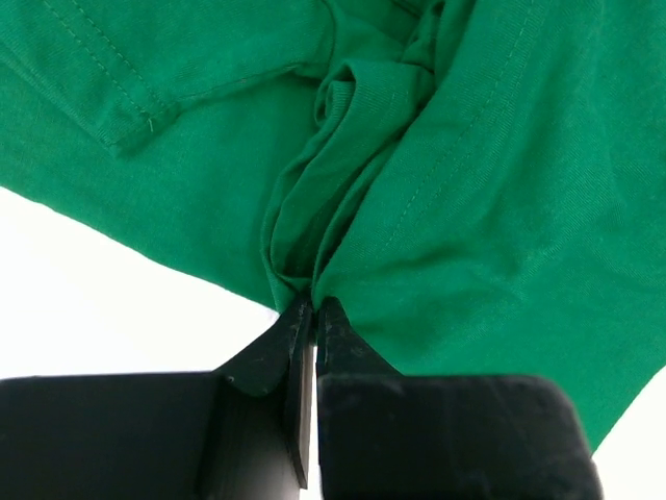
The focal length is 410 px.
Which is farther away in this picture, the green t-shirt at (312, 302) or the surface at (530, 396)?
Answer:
The green t-shirt at (312, 302)
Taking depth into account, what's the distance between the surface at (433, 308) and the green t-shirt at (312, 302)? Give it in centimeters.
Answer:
Roughly 4.5cm
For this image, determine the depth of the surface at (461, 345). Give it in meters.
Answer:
Roughly 0.150m
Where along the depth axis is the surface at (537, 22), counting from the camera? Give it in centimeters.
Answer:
Roughly 10.8cm
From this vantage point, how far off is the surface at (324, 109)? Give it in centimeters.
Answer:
Roughly 12.4cm
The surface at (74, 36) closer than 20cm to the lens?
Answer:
Yes
